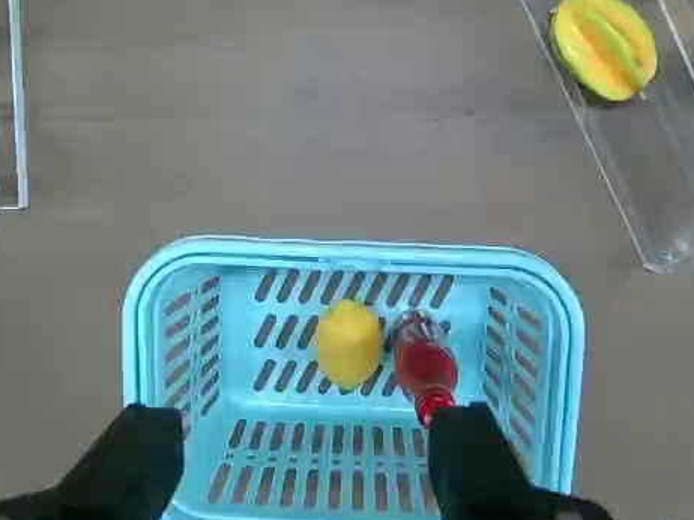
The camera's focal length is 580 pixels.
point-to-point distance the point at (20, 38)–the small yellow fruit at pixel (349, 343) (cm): 43.3
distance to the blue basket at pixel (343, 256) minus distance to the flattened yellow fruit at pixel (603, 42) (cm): -8.3
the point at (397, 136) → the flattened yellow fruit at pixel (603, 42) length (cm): 19.5
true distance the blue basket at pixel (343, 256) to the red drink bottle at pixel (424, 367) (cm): 11.8
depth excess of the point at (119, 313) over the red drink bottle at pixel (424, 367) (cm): 14.4
